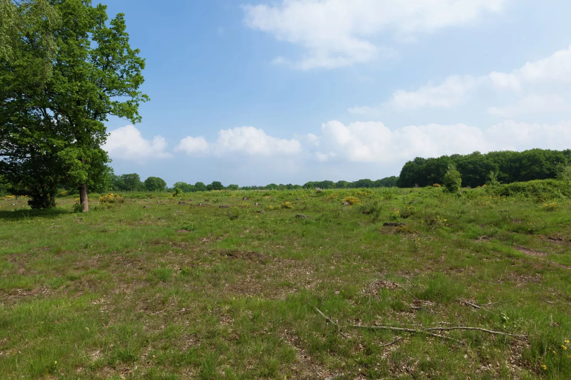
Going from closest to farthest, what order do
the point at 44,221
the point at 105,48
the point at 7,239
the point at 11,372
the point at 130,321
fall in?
the point at 11,372, the point at 130,321, the point at 7,239, the point at 44,221, the point at 105,48

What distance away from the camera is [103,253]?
42.2ft

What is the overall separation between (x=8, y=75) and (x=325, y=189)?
3854cm

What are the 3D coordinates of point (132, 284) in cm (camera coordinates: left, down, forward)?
(586, 362, 933)

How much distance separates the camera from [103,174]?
89.0ft

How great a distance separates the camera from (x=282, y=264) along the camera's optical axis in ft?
38.8

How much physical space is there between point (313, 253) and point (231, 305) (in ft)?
21.0

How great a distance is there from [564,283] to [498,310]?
463 centimetres

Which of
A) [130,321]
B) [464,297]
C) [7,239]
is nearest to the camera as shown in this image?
[130,321]

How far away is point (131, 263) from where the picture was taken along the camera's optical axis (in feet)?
38.0

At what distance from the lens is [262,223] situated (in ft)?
65.9

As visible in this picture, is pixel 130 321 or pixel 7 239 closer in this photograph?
pixel 130 321

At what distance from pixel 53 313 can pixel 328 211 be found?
1975 centimetres

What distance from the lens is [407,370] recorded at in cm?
507

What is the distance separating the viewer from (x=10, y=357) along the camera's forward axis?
16.6 ft

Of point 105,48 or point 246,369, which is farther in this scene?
point 105,48

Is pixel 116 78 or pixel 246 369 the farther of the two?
pixel 116 78

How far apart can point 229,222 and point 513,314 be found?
1756 centimetres

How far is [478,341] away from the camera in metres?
5.87

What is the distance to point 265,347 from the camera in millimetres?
5707

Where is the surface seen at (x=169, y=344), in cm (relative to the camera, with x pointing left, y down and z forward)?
(273, 365, 575)

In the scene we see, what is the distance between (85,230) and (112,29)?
22.1 m

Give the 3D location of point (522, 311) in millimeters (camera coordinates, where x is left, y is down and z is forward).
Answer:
(-6771, 3479, 6973)
